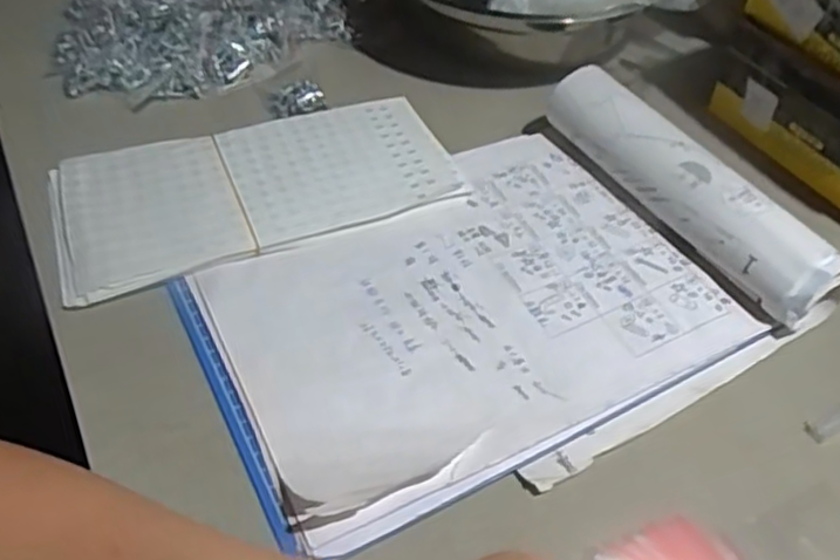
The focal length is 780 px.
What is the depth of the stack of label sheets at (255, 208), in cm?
50.3
